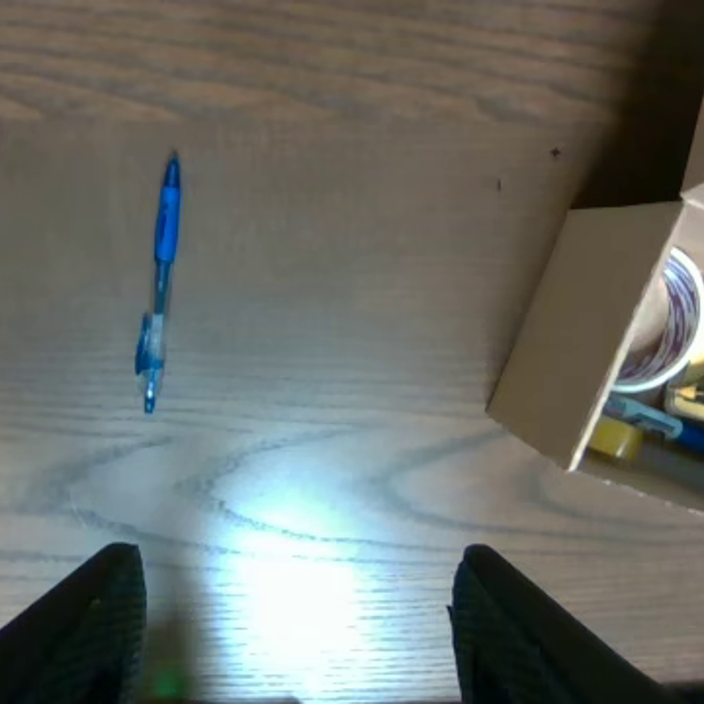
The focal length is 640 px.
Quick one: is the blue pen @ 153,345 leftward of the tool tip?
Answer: Yes
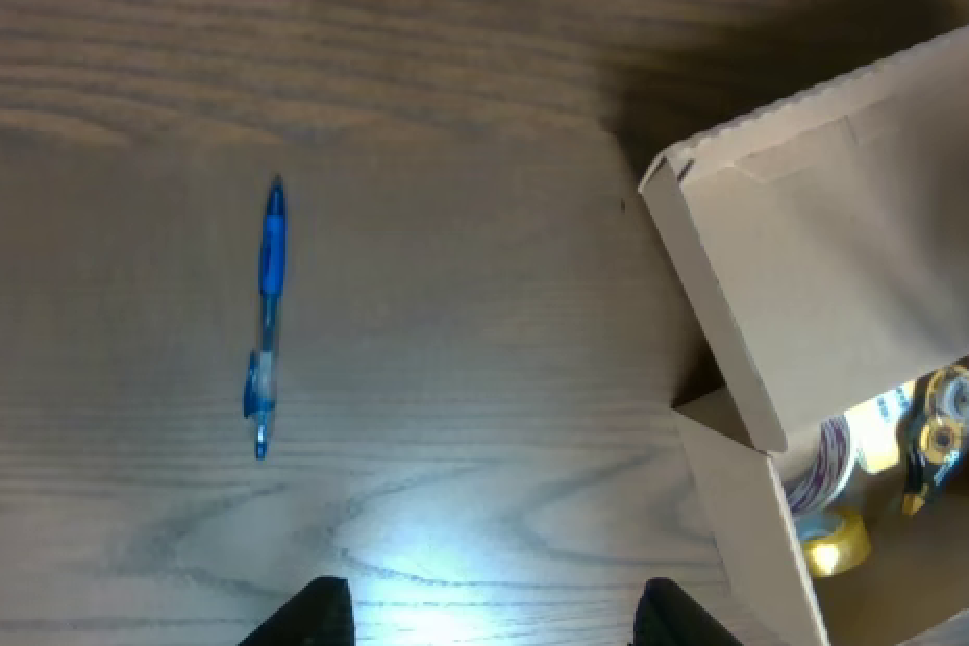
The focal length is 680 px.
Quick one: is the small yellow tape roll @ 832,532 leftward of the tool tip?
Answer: No
